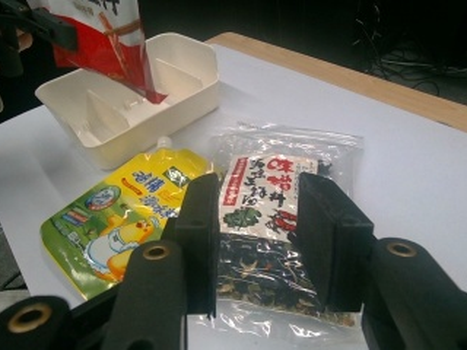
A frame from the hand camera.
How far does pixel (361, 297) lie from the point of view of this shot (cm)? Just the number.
7.6
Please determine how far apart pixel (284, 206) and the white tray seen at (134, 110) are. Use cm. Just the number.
32.8
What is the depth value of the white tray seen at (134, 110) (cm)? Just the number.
52.5
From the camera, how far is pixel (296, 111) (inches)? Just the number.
18.9
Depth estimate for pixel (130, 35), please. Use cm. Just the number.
24.2
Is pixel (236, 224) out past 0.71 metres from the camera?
No.
